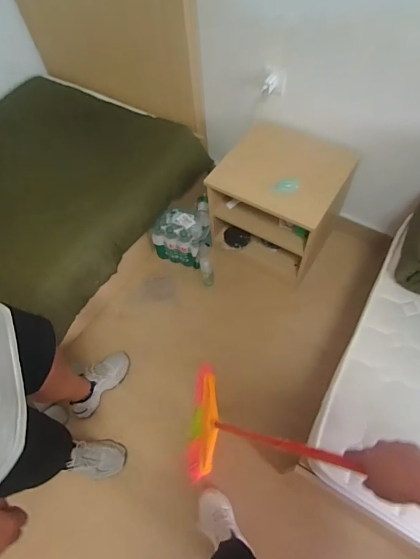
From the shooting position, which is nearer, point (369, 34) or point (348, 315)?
point (369, 34)

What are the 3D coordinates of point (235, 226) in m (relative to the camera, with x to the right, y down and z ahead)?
(0.126, -0.258, 1.745)

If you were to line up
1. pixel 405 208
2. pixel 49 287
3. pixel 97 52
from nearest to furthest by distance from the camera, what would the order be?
pixel 49 287 < pixel 405 208 < pixel 97 52

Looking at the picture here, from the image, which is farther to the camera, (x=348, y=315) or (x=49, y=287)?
(x=348, y=315)

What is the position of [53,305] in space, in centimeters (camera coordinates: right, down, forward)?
(-61.8, 10.4, 141.6)

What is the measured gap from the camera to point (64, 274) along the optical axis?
4.666 feet

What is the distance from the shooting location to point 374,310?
48.19 inches

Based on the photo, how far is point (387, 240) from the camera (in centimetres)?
168.4

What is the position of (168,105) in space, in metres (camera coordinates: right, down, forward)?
(-0.240, -1.002, 2.055)

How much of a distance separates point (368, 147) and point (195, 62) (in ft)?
2.85

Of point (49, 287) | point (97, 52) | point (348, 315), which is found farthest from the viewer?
point (97, 52)

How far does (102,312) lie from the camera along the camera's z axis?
160.5cm

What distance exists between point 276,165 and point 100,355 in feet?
3.73

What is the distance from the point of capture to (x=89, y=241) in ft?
4.76

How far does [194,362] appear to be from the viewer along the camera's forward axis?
1.79m

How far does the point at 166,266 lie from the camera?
5.850ft

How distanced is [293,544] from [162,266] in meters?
1.25

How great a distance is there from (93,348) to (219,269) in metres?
0.72

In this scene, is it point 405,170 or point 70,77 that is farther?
point 70,77

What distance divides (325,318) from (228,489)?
0.91 meters

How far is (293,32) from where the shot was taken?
163.7 cm

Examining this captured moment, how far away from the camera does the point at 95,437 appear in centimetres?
150.0

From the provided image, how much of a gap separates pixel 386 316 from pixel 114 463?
3.675 ft
